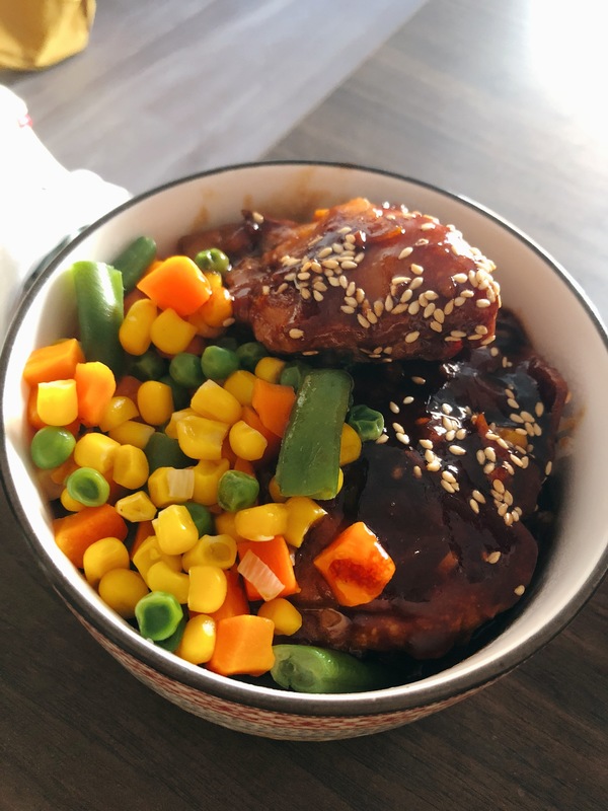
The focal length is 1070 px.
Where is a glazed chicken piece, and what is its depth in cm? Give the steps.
Location: (440, 498)
Edge pixels: (370, 650), (519, 330)
Span in pixels = √((519 - 370)² + (650 - 330)²) = 353 px
Real span ≈ 7.4 cm
Distance = focal length × real span / span in pixels = 1070 × 7.4 / 353 = 22.4 cm
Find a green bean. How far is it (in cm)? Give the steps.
Location: (325, 670)
Edge pixels: (274, 664), (391, 679)
Span in pixels = √((391 - 274)² + (679 - 664)²) = 118 px
Real span ≈ 2.3 cm
Distance = focal length × real span / span in pixels = 1070 × 2.3 / 118 = 20.9 cm
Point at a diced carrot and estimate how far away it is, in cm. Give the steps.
Location: (356, 566)
Edge pixels: (353, 524), (359, 604)
Span in pixels = √((359 - 353)² + (604 - 524)²) = 80 px
Real span ≈ 1.6 cm
Distance = focal length × real span / span in pixels = 1070 × 1.6 / 80 = 21.4 cm
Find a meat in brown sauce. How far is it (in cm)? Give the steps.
Location: (359, 283)
Edge pixels: (179, 246), (499, 298)
Span in pixels = √((499 - 179)² + (298 - 246)²) = 324 px
Real span ≈ 7.1 cm
Distance = focal length × real span / span in pixels = 1070 × 7.1 / 324 = 23.4 cm
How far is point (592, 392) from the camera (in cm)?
24.0
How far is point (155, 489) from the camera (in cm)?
22.3
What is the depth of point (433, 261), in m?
0.232
